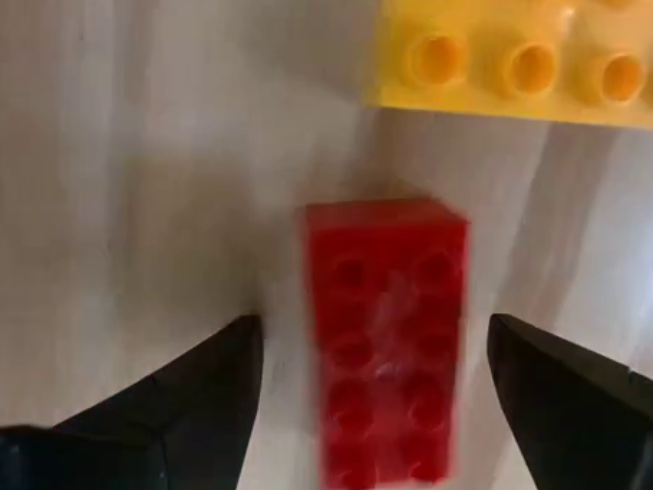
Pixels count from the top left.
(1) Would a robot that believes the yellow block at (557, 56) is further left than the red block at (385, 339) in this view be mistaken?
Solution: yes
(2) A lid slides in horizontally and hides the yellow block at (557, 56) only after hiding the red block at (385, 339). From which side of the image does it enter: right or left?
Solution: left
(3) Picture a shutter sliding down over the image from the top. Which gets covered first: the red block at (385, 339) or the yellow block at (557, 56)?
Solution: the yellow block
